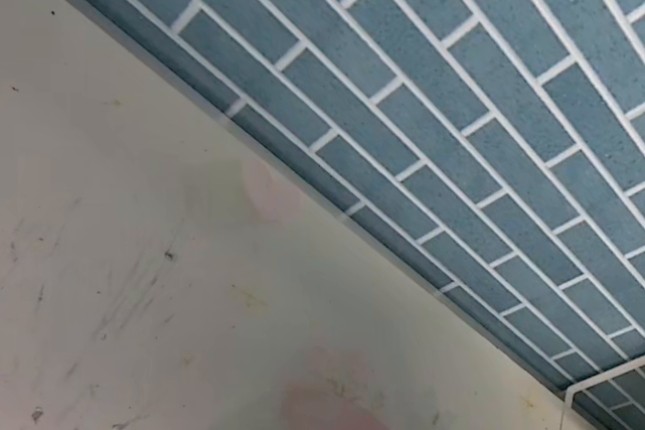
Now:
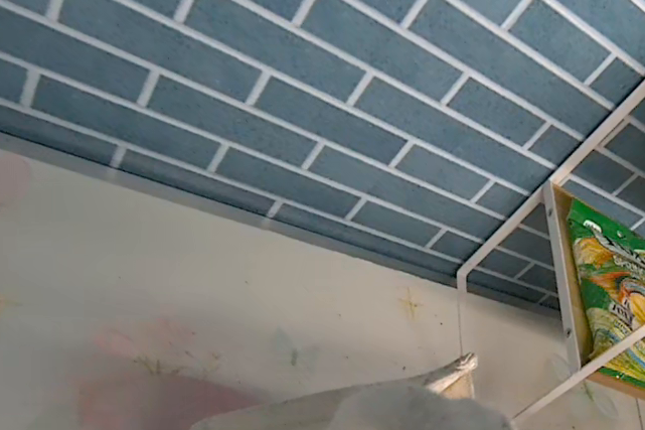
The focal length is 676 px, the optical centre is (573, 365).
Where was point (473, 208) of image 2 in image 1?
[606, 342]
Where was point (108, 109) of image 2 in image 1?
[371, 174]
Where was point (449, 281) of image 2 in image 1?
[558, 393]
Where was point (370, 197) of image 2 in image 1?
[529, 305]
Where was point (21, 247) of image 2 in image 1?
[278, 258]
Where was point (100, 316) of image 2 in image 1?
[314, 333]
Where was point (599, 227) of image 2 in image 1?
out of view
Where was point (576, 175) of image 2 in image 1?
out of view
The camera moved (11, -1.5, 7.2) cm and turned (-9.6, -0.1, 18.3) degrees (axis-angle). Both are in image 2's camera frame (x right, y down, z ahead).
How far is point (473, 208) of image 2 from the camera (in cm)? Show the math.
Same point in image 1: (606, 342)
Lens distortion: small, but non-square pixels can throw off triangulation
Depth by eye: about 69.1 cm
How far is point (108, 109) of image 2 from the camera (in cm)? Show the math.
Same point in image 1: (371, 174)
Lens distortion: small, but non-square pixels can throw off triangulation
Depth by eye: about 50.8 cm
